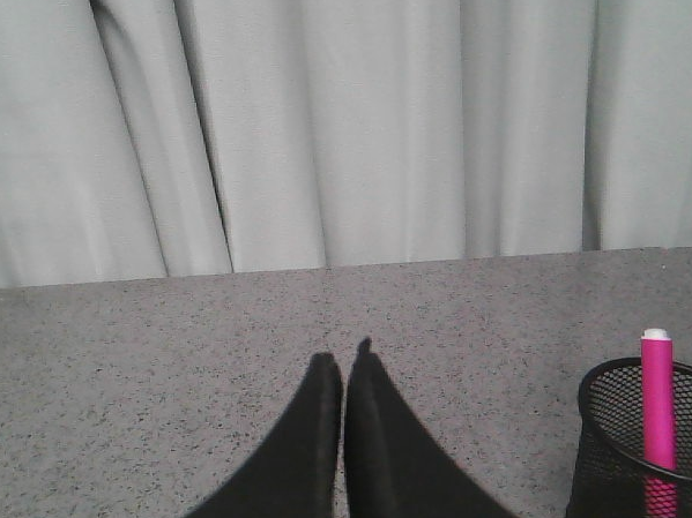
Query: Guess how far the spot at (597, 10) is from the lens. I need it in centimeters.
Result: 56.0 cm
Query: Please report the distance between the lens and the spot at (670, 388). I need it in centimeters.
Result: 29.0 cm
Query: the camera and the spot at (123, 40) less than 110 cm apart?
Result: Yes
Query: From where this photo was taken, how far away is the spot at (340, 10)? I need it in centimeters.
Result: 54.9 cm
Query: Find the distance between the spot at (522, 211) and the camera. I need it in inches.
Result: 24.4 in
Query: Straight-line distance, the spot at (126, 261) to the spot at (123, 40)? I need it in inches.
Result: 9.0 in
